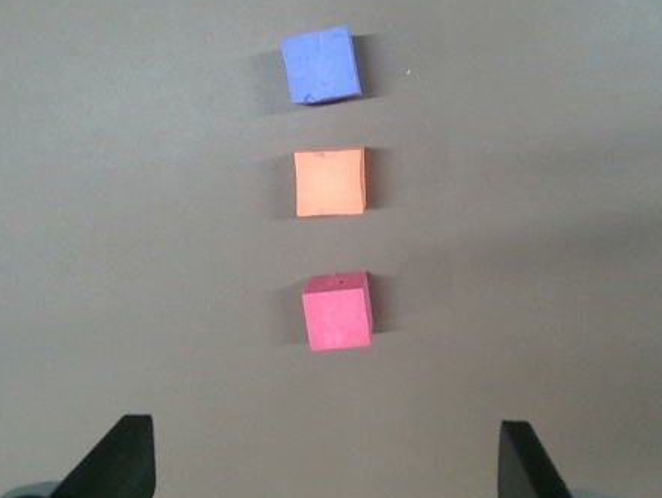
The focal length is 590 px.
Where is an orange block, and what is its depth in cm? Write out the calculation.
Location: (331, 176)
Edges: (297, 183), (365, 181)
Apparent span = sqrt((365 - 297)^2 + (183 - 181)^2) = 68 px
Real span: about 6.3 cm
Depth = focal length * real span / apparent span = 590 * 6.3 / 68 = 54.7 cm
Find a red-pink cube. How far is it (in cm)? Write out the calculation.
Location: (334, 297)
Edges: (334, 274), (341, 348)
Apparent span = sqrt((341 - 334)^2 + (348 - 274)^2) = 74 px
Real span: about 7.5 cm
Depth = focal length * real span / apparent span = 590 * 7.5 / 74 = 59.8 cm
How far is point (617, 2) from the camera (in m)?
0.556
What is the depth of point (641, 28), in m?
0.559
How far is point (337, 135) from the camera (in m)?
0.593
